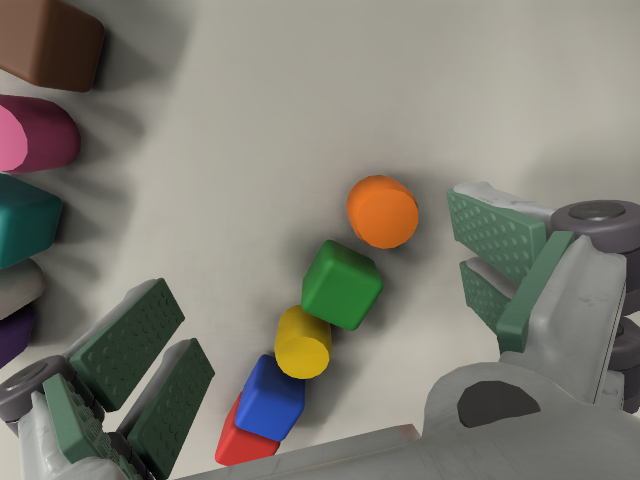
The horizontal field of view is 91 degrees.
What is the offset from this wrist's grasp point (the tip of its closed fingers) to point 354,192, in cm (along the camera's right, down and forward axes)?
(1.6, -4.2, 1.7)

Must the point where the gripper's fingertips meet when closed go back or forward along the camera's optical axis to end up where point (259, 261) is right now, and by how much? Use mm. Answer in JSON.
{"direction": "forward", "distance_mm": 38}

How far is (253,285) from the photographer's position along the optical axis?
0.17m

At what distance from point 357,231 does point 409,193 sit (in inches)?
1.05

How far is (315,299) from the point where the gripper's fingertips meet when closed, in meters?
0.01

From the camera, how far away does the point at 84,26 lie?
0.12 metres

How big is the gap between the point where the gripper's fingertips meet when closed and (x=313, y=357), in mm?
46

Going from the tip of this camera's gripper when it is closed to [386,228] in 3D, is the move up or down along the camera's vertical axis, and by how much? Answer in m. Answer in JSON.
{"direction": "up", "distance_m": 0.025}

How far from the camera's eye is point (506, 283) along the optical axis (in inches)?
3.99

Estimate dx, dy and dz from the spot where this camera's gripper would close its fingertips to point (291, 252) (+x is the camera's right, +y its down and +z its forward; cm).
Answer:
(-1.4, -1.4, 3.6)

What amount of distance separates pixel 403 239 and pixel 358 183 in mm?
35

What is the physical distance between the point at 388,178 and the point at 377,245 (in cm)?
3.2

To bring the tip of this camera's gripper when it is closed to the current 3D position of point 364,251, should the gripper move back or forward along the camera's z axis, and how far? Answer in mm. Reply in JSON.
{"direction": "forward", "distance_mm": 37}

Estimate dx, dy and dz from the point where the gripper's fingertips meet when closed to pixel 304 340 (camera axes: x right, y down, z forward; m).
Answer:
(-0.007, 0.028, 0.024)

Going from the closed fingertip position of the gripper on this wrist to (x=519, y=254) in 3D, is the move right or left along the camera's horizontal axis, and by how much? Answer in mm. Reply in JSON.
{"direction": "right", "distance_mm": 50}

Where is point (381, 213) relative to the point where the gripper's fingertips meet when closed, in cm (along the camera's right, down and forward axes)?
(2.6, -3.1, 0.2)

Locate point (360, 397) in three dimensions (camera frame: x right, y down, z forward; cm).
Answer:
(2.6, 10.0, 19.9)

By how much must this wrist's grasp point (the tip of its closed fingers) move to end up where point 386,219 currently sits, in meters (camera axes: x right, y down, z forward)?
(0.028, -0.029, 0.002)

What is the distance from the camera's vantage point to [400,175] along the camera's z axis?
0.496 feet

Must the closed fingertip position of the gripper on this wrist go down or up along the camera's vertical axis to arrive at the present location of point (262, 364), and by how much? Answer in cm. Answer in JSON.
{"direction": "down", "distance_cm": 4.9}
